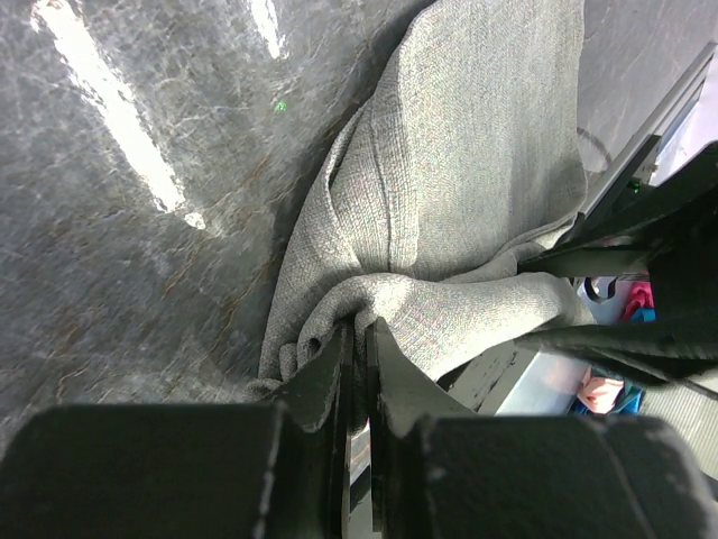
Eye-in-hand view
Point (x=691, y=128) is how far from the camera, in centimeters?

About 59.7 cm from the camera.

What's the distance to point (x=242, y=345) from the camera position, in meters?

Maybe 0.136 m.

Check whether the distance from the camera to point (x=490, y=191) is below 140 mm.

No

